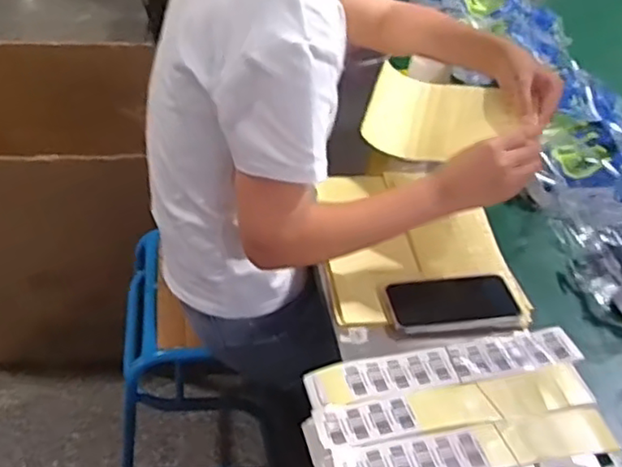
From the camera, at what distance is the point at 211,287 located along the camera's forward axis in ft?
2.814

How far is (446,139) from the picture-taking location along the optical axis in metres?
0.864

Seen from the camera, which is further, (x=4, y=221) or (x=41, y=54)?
(x=41, y=54)

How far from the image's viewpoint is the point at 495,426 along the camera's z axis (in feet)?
2.280

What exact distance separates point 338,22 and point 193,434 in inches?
37.90

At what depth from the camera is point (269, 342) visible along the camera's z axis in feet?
2.996

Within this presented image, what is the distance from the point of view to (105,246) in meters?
1.367

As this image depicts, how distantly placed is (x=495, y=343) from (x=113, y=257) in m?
0.893

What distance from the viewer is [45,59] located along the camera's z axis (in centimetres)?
139.3

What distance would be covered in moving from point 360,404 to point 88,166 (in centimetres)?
81.9

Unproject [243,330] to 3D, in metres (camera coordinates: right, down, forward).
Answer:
(-0.098, 0.139, 0.898)

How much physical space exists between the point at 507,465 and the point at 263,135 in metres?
0.423

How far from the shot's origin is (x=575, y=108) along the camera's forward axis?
115.1cm

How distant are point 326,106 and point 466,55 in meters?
0.324

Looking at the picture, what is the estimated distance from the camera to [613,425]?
2.421ft

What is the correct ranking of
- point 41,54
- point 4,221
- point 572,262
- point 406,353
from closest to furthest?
point 406,353, point 572,262, point 4,221, point 41,54

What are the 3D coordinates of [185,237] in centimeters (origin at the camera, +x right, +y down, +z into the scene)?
(-16.7, 0.6, 82.9)

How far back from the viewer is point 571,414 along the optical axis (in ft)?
2.363

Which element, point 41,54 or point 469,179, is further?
point 41,54

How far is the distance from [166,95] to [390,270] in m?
0.363

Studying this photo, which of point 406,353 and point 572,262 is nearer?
point 406,353

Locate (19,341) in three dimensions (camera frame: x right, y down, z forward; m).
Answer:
(-0.657, 0.244, 1.374)

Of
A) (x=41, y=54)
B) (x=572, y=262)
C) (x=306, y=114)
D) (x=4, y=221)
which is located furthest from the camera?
(x=41, y=54)
